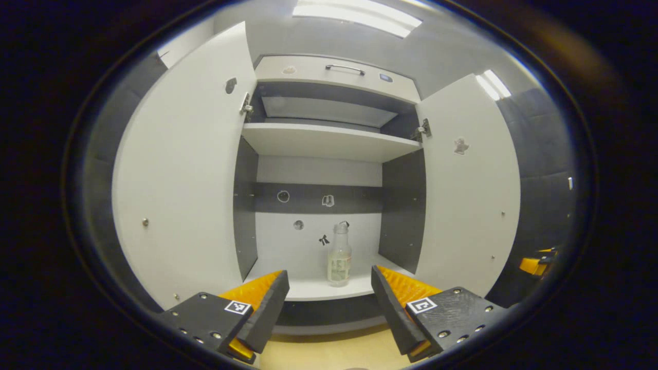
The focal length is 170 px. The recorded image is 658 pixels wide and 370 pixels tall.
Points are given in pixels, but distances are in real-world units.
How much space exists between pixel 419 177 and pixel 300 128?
36.7 centimetres

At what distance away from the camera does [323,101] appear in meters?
0.464

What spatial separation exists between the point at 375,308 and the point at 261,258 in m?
0.505

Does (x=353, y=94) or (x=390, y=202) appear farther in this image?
(x=390, y=202)

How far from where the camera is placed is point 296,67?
33.9 centimetres

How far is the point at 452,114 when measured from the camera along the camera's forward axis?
0.917 feet

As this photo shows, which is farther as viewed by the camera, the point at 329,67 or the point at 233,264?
the point at 329,67

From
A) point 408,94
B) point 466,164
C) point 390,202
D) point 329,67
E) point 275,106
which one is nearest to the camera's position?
point 466,164

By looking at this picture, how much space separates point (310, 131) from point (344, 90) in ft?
0.612

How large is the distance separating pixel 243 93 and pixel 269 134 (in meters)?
0.143

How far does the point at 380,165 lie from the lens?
67.0 cm

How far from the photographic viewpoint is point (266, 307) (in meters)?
0.081

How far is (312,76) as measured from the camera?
34.6cm

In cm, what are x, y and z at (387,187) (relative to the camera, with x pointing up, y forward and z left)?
(0.4, 62.4, -23.3)

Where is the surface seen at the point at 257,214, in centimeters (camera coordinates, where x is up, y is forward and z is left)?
(-11.0, 57.0, 27.1)

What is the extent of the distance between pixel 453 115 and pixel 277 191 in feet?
2.041

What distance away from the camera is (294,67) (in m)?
0.338

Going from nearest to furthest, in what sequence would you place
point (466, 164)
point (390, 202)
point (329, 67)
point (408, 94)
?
point (466, 164)
point (329, 67)
point (408, 94)
point (390, 202)

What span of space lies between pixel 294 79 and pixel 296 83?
0.015 metres

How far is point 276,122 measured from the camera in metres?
0.599

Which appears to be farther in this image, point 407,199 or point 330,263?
point 407,199

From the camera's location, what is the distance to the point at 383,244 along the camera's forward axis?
618mm

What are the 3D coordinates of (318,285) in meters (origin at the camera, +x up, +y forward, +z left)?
(-0.315, 0.392, 0.031)
